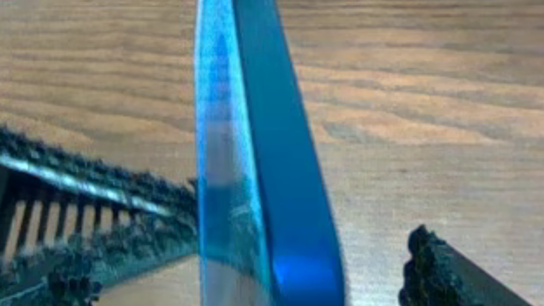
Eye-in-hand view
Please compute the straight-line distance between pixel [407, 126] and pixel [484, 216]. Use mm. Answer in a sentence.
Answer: The distance from pixel [407, 126] to pixel [484, 216] is 67 mm.
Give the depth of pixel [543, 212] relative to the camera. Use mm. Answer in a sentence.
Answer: From where the picture was taken, pixel [543, 212] is about 332 mm away.
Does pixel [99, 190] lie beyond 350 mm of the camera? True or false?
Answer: false
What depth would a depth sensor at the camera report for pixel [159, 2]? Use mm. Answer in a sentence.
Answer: Looking through the camera, pixel [159, 2] is about 400 mm away.
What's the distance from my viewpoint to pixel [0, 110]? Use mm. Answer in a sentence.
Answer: The range from the camera to pixel [0, 110] is 422 mm.
